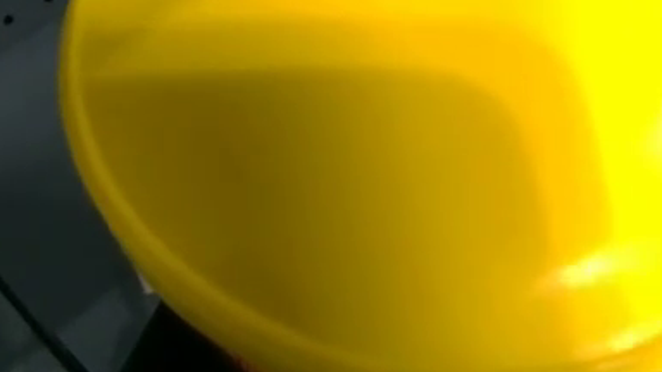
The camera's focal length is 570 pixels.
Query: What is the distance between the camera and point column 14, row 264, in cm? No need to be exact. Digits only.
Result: 26
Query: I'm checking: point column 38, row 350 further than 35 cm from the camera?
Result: nope
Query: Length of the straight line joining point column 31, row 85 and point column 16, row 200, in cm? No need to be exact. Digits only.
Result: 7
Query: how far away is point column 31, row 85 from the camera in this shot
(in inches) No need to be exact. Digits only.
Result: 12
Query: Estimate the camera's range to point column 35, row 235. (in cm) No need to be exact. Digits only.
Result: 27
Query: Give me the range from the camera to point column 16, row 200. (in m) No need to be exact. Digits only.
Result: 0.27
